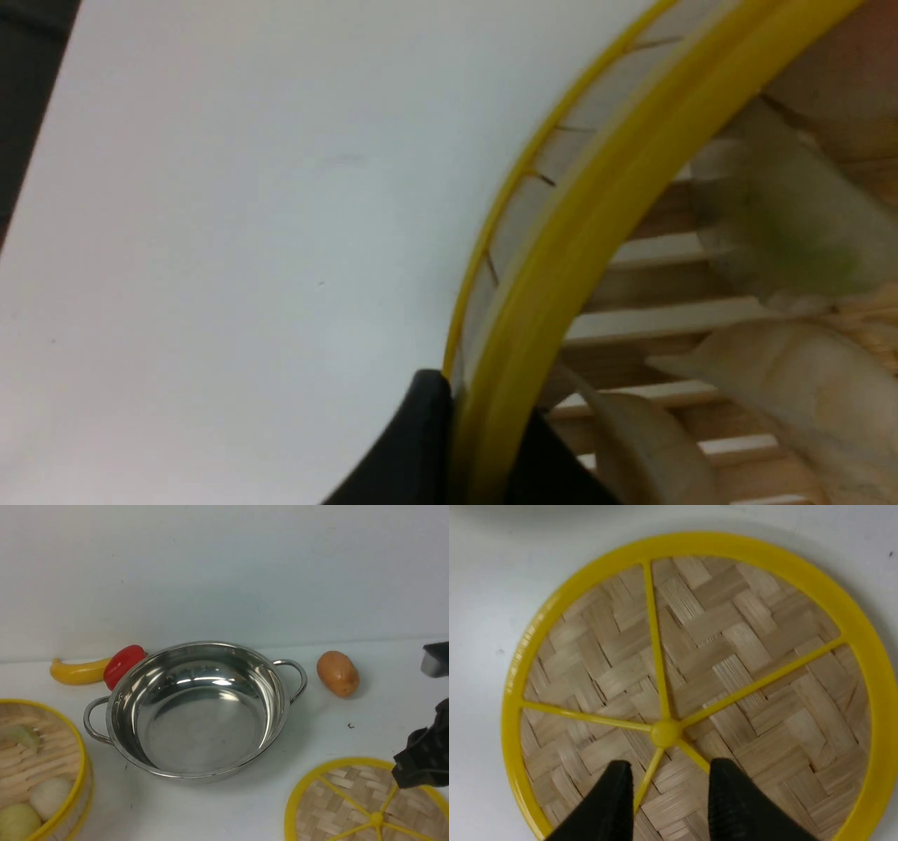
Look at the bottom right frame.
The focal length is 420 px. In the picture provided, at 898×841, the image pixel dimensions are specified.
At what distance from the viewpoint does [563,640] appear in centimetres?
24.3

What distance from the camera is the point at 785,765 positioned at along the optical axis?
8.44 inches

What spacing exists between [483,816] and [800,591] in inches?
9.50

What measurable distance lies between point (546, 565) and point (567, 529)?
0.026m

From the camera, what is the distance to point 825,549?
0.231 m

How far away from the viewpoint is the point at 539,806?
9.68 inches

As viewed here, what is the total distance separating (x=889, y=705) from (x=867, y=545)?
0.084 meters

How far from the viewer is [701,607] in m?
0.226

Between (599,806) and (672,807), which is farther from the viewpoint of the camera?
(672,807)

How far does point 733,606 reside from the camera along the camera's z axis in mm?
224

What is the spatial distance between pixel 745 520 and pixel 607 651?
4.17 inches

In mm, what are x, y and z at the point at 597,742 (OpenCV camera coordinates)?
(-42, 39, 231)

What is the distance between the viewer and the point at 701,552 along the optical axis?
233 mm

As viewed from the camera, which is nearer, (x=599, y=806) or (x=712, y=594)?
(x=599, y=806)

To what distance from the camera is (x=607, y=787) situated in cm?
9.6

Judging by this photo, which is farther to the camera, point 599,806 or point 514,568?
point 514,568

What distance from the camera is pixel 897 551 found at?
0.734 ft

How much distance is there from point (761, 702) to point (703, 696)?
29 mm

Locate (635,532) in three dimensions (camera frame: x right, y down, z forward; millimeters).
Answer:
(-23, -83, 253)

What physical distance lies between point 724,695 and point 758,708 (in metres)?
0.018

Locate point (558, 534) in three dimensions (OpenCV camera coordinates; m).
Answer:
(-0.072, -0.087, 0.263)
